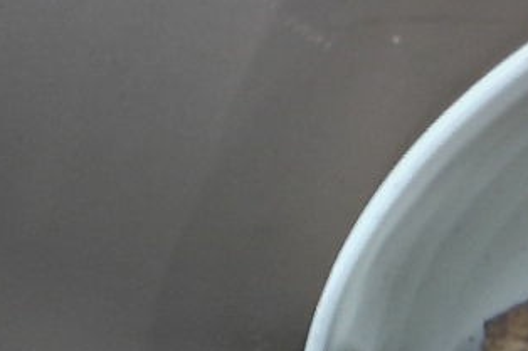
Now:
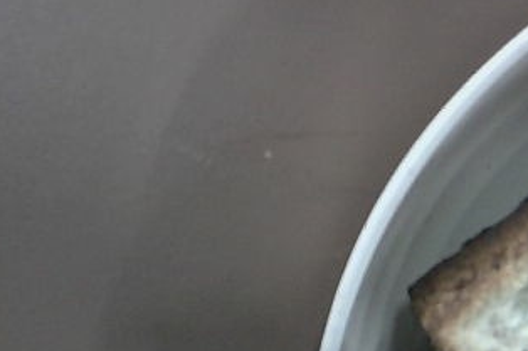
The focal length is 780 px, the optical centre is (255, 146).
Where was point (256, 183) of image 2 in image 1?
[379, 73]
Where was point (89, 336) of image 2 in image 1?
[183, 234]
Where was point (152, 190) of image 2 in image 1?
[261, 74]
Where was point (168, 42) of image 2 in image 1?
out of view
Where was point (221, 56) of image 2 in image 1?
out of view
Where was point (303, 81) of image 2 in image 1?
out of view
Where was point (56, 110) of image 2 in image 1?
out of view
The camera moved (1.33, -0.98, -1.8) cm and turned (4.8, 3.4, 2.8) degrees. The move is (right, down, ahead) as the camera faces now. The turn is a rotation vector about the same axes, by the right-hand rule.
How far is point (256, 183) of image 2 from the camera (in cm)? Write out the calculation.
Match in image 1: (379, 73)
Lens distortion: small
Without the rotation = (379, 73) rotated by (-4.8, -3.4, -2.8) degrees = (329, 134)
Disparity in x = 329 - 256 = 73 px
Pixels from centre = 329 - 255 = 74 px
Depth = (focal length * move right - pixels from centre * move ahead) / disparity = (780 * 1.33 - 74 * (-1.8)) / 73 = (1037.4 - (-133.2)) / 73 = 1170.6 / 73 = 16.0 cm
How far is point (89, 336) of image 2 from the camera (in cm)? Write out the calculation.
Match in image 1: (183, 234)
Lens distortion: small
Without the rotation = (183, 234) rotated by (-4.8, -3.4, -2.8) degrees = (141, 306)
Disparity in x = 141 - 89 = 52 px
Pixels from centre = 141 - 255 = -114 px
Depth = (focal length * move right - pixels from centre * move ahead) / disparity = (780 * 1.33 - (-114) * (-1.8)) / 52 = (1037.4 - 205.2) / 52 = 832.2 / 52 = 16.0 cm
